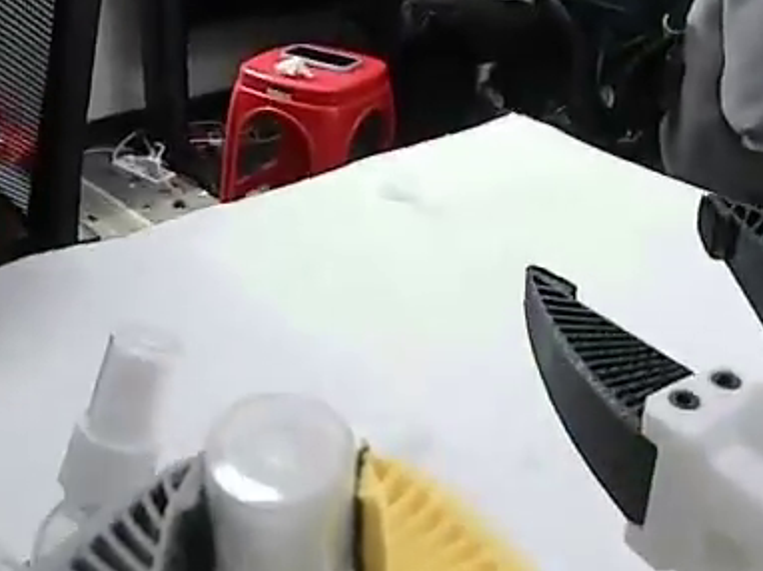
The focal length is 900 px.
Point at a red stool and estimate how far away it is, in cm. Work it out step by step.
Position in the image: (330, 104)
Endpoints: (225, 133), (388, 85)
Apparent span = √((388 − 225)² + (133 − 85)²) = 170 px
Real span ≈ 34.4 cm
Distance = focal length × real span / apparent span = 900 × 34.4 / 170 = 182.1 cm
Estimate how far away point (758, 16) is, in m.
1.47
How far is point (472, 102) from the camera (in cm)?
203.1
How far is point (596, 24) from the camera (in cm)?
173.6
